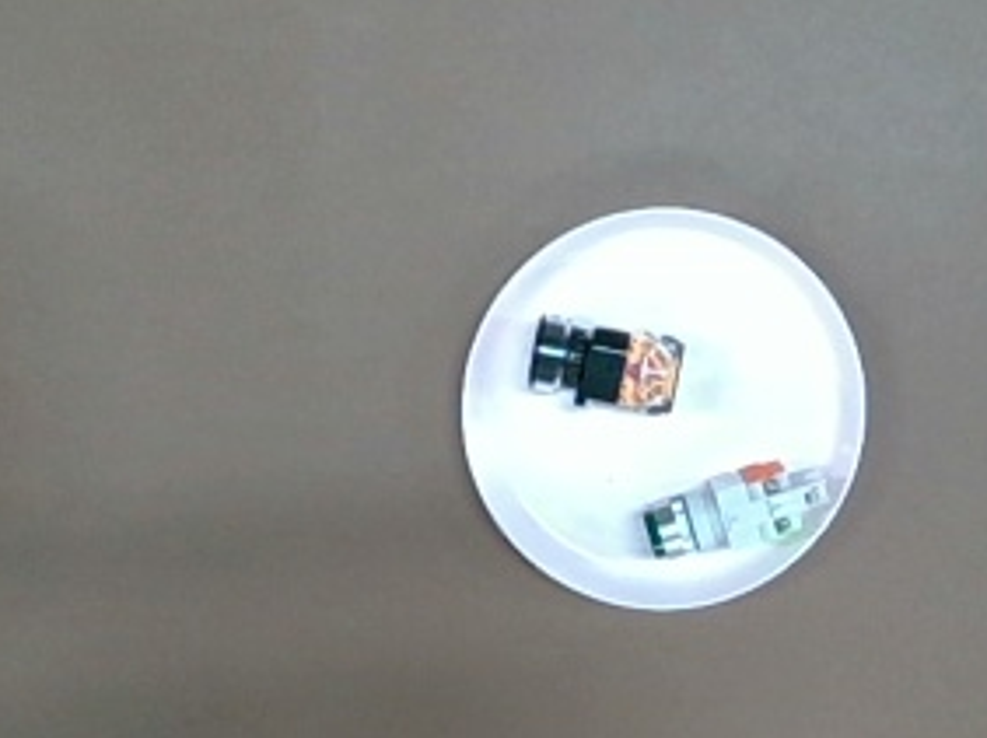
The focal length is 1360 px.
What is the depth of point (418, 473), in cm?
64.7
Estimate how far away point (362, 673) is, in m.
0.663
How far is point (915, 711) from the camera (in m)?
0.661
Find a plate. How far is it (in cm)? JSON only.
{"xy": [666, 285], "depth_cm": 62.6}
